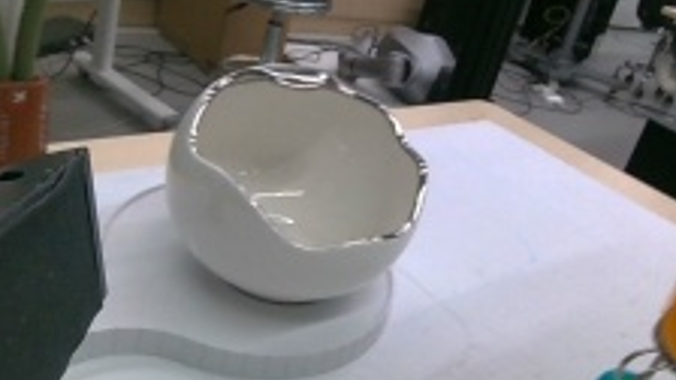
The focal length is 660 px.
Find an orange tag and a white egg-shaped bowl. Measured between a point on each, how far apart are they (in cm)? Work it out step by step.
Orange tag: pixel (10, 104), depth ~ 21.8 cm
White egg-shaped bowl: pixel (297, 176), depth ~ 40.4 cm
Difference in the image plane ~ 8.9 cm
Depth difference = 40.4 - 21.8 = 18.6 cm
Total distance = sqrt(difference in the image plane**2 + depth difference**2) = sqrt(8.9**2 + 18.6**2) = 20.6 cm
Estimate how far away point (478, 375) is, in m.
0.35
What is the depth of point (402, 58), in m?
2.52
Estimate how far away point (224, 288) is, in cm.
34.5
